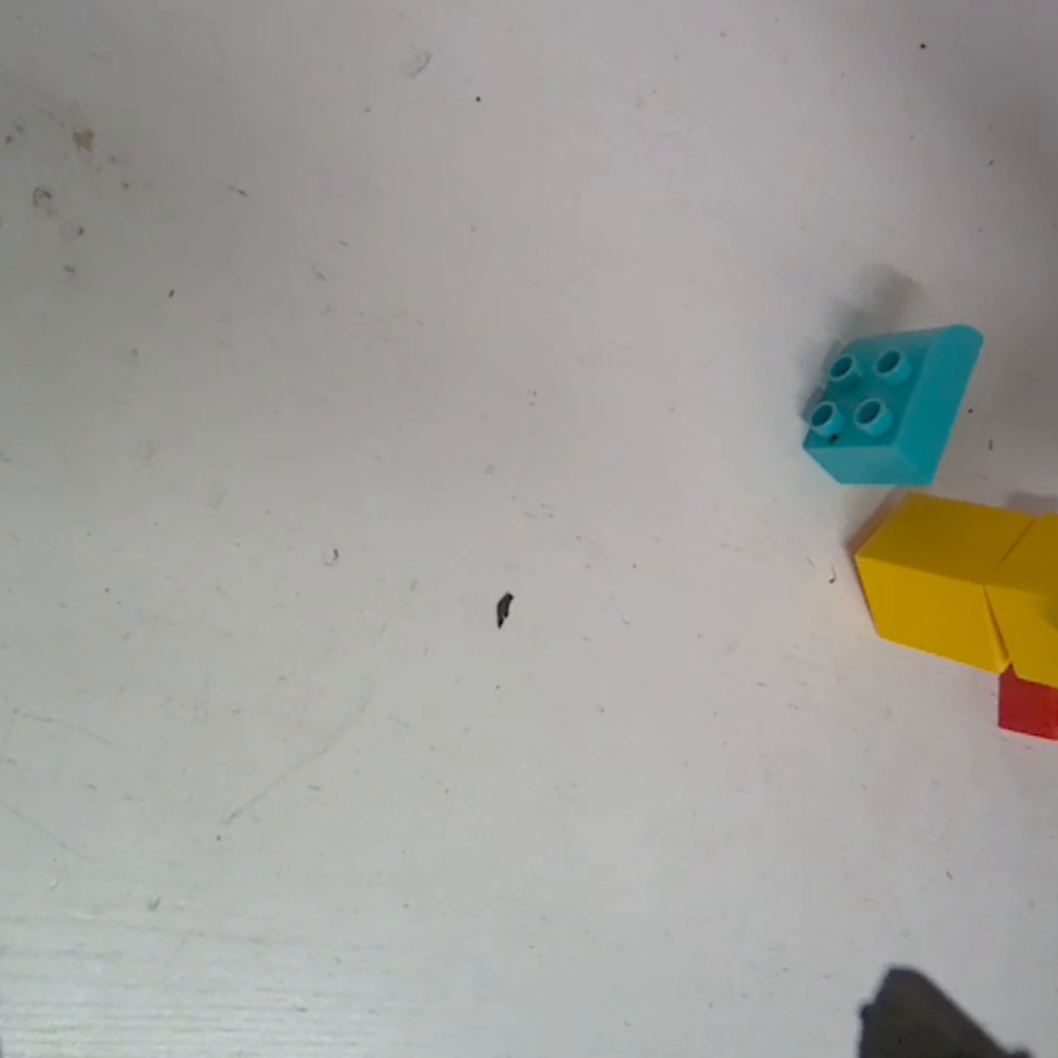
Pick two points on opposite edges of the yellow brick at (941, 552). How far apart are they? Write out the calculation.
Actual span ≈ 4.3 cm
Endpoints: (923, 650), (951, 499)
Span in the image = √((951 - 923)² + (650 - 499)²) = 154 px
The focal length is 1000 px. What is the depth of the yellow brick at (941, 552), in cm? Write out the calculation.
Distance = focal length × actual span / span in the image = 1000 × 4.3 / 154 = 27.9 cm
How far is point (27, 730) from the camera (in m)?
0.20
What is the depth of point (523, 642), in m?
0.26
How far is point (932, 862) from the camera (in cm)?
33.2
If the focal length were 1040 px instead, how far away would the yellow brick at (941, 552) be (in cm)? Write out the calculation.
Distance = focal length × actual span / span in the image = 1040 × 4.3 / 154 = 29.0 cm
